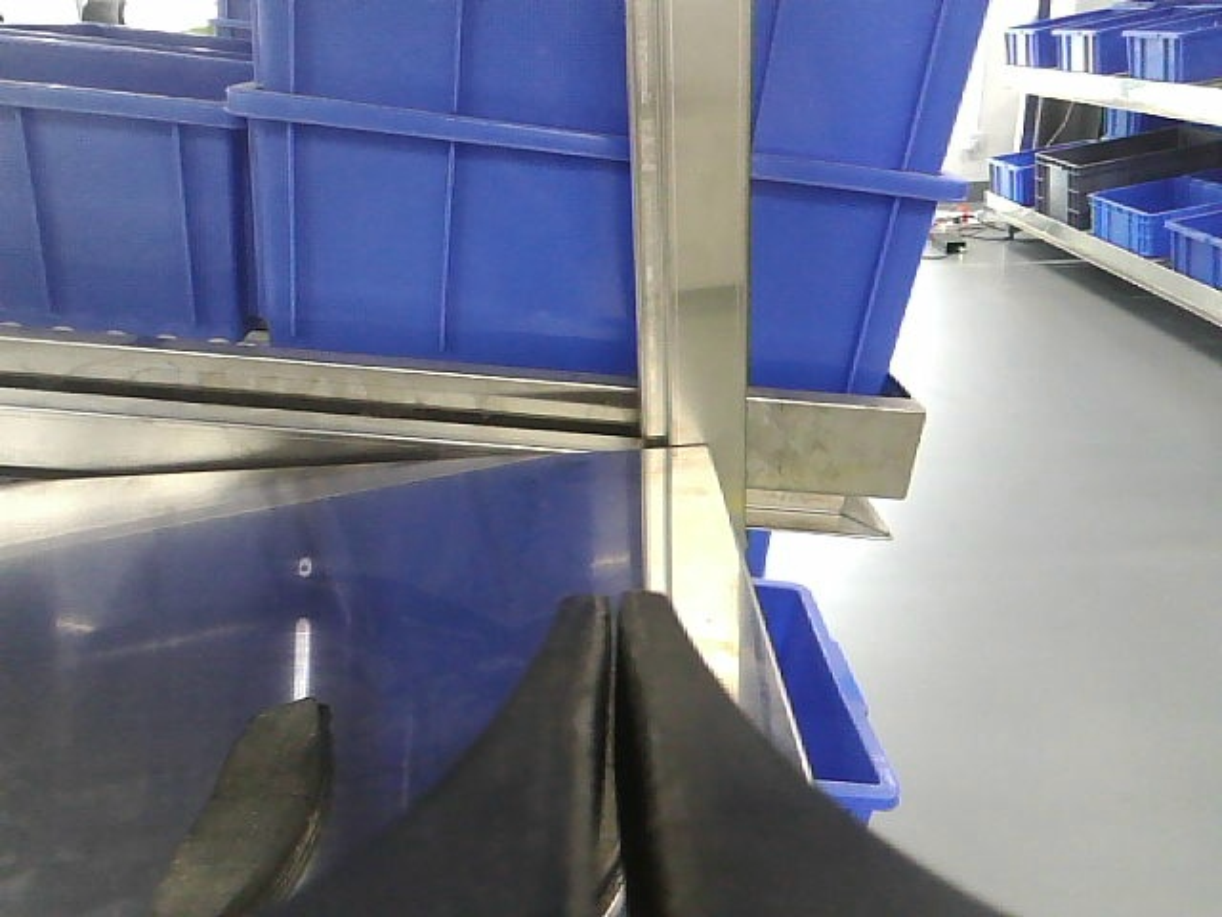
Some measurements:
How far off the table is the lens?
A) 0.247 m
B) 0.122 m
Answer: A)
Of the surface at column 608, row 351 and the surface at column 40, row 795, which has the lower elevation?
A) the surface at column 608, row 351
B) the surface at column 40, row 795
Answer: B)
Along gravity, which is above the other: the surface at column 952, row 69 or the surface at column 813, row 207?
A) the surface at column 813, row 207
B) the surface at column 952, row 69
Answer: B)
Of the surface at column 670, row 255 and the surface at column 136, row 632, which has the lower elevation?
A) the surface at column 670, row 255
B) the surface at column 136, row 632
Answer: B)
